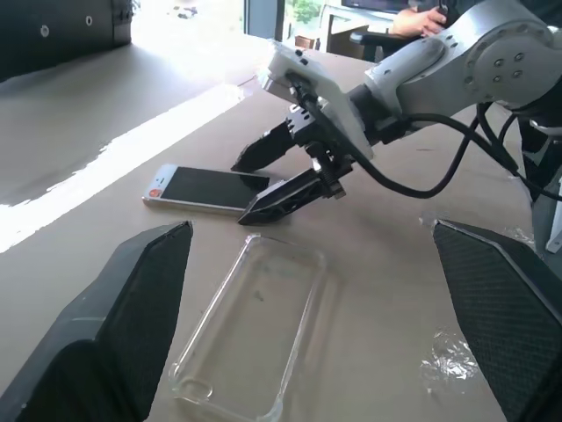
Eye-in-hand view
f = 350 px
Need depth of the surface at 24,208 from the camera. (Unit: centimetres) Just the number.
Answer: 25.9
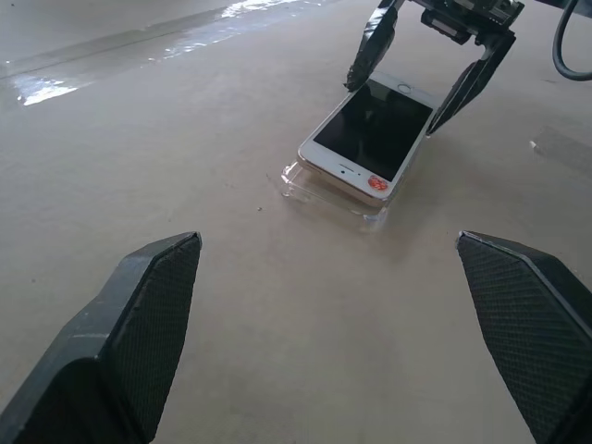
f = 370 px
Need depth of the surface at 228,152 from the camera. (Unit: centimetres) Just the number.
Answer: 21.1
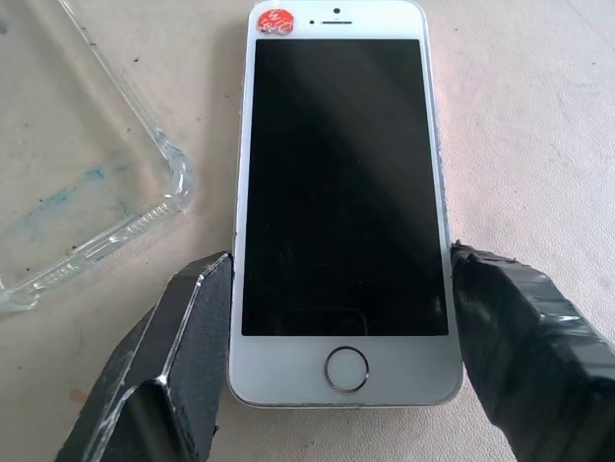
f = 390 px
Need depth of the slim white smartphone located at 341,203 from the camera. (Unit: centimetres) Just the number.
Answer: 10.5
